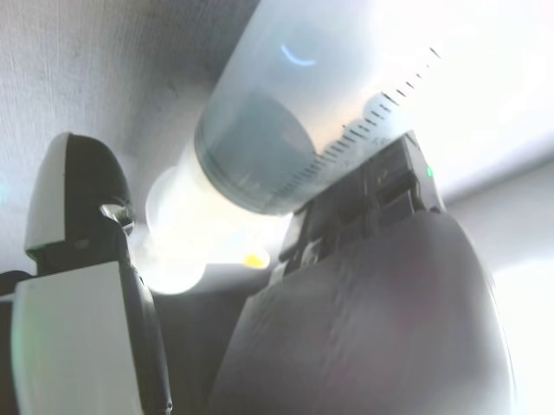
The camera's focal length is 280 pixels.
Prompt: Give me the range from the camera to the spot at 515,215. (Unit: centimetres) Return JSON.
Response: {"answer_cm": 34.0}

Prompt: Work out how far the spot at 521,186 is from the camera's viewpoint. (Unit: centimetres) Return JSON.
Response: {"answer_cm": 34.1}

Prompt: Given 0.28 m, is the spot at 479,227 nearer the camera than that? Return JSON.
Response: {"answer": false}

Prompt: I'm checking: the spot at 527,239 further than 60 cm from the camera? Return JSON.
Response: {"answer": false}

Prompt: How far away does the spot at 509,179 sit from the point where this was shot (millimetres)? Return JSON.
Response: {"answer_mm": 353}

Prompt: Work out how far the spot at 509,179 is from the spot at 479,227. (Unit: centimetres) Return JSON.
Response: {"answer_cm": 6.9}

